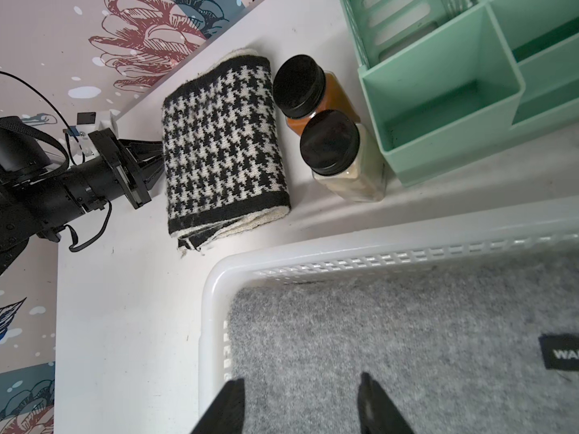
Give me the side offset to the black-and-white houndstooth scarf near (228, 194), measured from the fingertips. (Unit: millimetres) left 83
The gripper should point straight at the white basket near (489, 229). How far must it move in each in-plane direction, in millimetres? right 100; up 28
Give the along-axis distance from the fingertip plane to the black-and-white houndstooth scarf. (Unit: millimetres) 243
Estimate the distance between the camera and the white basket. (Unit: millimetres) 143
